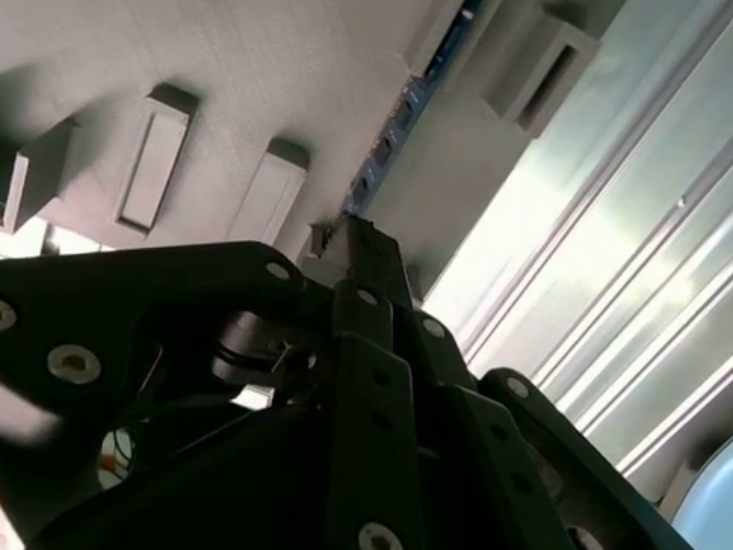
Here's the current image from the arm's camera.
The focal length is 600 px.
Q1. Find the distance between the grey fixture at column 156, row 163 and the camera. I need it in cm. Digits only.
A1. 22.4

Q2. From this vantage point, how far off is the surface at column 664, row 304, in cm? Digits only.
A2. 28.3

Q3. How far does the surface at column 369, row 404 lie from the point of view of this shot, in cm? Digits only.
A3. 8.8

